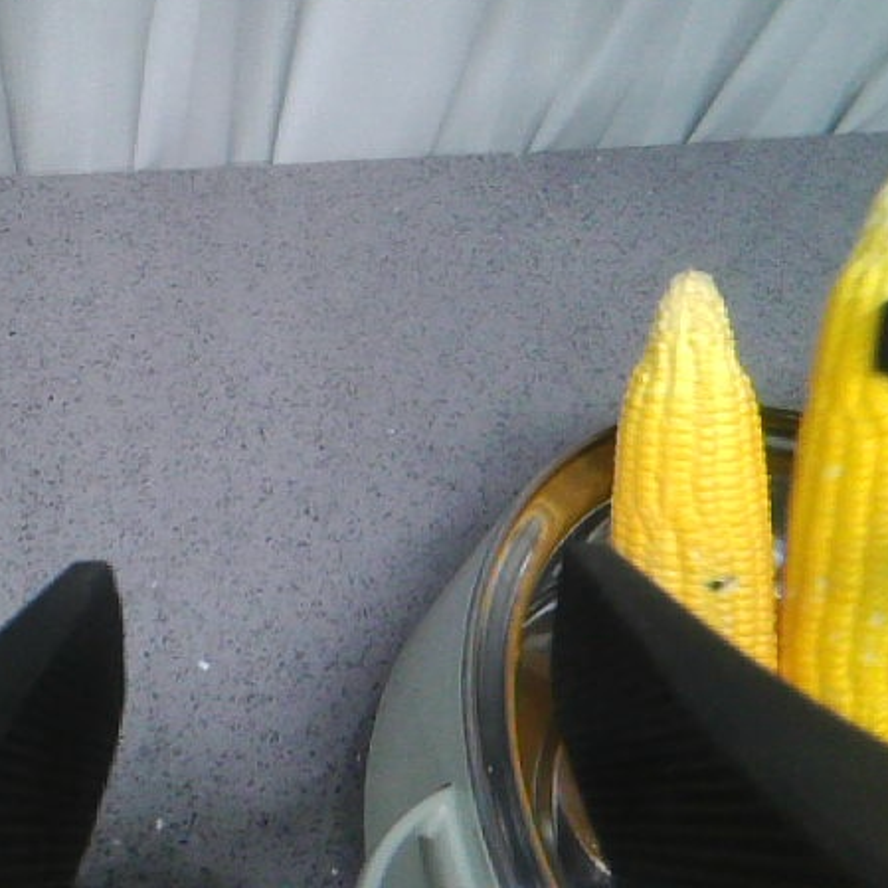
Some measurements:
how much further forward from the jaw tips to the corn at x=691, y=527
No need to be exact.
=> Still 0.14 m.
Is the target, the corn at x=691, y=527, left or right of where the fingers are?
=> It's right for the corn at x=691, y=527.
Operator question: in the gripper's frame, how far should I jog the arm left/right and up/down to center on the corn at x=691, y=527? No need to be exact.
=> Move the gripper 0.10 m to the right and 0.07 m down.
